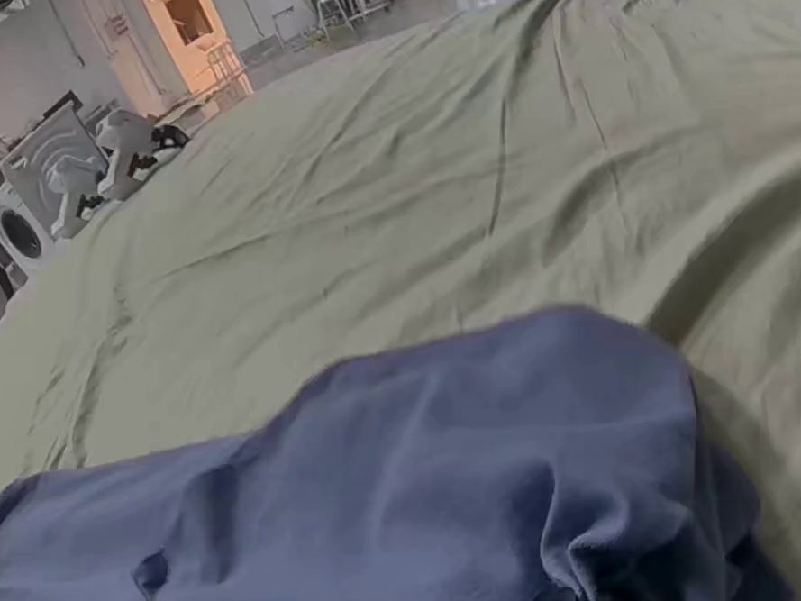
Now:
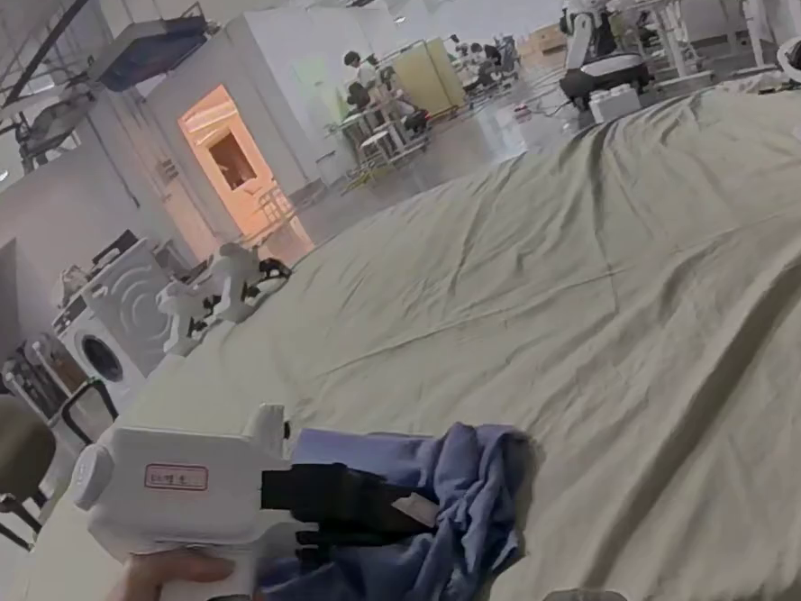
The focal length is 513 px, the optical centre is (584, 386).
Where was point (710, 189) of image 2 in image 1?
[670, 70]
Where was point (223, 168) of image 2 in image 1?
[178, 23]
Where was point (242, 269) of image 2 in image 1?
[132, 140]
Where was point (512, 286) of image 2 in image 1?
[375, 174]
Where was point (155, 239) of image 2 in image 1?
[98, 99]
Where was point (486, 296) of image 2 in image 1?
[341, 187]
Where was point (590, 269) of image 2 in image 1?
[476, 159]
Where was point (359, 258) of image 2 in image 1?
[248, 126]
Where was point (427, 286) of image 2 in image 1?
[289, 168]
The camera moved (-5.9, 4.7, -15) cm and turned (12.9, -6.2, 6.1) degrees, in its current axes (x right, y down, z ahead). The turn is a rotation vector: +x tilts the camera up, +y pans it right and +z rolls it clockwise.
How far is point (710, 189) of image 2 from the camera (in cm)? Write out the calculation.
In image 1: (670, 70)
Lens distortion: too large to triangulate
Estimated depth ~ 59.8 cm
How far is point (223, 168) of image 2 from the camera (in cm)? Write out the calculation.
In image 1: (178, 23)
Lens distortion: too large to triangulate
Estimated depth ~ 568.7 cm
